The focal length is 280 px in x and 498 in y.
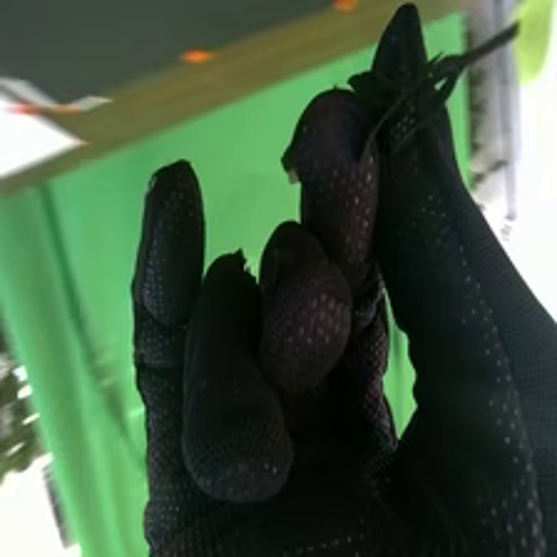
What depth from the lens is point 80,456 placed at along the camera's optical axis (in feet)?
3.810

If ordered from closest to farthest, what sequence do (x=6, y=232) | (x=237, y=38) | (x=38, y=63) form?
(x=38, y=63)
(x=237, y=38)
(x=6, y=232)

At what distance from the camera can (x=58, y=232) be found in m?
1.098

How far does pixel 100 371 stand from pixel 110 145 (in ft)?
3.409

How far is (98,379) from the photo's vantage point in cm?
116.3

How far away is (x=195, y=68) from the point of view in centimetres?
27.5

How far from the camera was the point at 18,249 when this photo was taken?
1.059 m

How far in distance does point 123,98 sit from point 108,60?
5.3 centimetres

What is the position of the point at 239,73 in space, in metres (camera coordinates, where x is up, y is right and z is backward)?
(0.131, -0.047, -0.322)

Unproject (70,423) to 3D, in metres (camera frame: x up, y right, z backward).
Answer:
(-0.340, -0.863, -1.142)

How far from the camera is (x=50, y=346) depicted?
110.5 cm

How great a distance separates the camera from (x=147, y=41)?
21.5cm

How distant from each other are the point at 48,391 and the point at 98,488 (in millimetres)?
302

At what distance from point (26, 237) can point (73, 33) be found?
1227 mm

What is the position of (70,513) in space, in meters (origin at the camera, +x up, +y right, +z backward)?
(-0.558, -0.880, -1.164)

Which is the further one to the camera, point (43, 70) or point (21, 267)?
point (21, 267)

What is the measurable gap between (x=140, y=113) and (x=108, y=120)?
0.104 ft

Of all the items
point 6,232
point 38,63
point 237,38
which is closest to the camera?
point 38,63

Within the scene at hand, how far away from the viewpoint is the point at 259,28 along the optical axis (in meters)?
0.262

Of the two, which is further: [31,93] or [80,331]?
[80,331]

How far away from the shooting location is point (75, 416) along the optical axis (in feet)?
3.759

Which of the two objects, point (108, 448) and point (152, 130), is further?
point (108, 448)
